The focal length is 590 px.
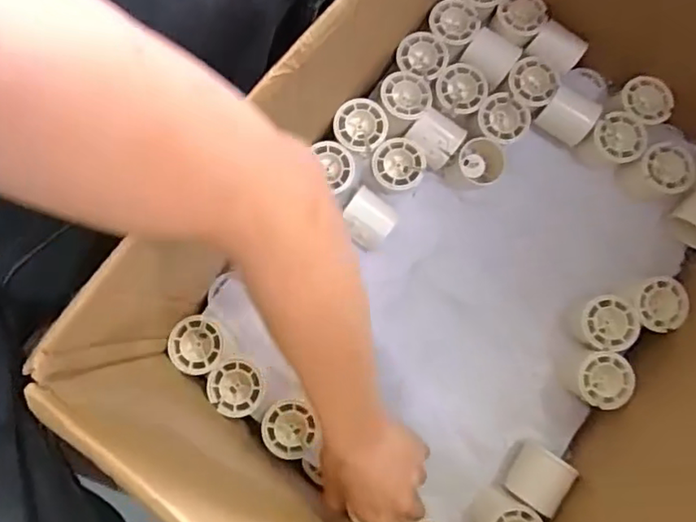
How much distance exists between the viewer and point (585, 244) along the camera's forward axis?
2.216 feet

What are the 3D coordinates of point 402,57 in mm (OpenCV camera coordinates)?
(59, -225, 633)

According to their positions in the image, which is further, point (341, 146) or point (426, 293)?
point (426, 293)

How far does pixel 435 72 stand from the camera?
24.75 inches

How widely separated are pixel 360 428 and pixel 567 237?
37.3 cm

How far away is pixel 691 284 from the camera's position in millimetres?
682

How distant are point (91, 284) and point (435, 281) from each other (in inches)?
17.18

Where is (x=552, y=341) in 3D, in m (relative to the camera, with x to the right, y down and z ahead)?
(0.222, 0.085, 0.670)

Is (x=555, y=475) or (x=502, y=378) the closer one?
(x=555, y=475)

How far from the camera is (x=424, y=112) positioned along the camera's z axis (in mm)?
616

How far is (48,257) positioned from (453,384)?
0.429 metres

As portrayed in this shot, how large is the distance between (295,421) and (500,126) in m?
0.376

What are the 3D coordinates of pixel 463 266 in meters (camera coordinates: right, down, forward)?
(0.129, 0.004, 0.677)

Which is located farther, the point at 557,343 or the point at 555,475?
the point at 557,343

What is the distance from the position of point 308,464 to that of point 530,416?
239 mm

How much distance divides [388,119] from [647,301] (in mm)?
324

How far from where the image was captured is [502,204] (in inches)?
26.53

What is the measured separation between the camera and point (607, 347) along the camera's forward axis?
2.041 ft

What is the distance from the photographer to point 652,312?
628 millimetres

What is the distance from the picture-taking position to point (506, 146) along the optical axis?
653 mm

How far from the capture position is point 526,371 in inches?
26.12
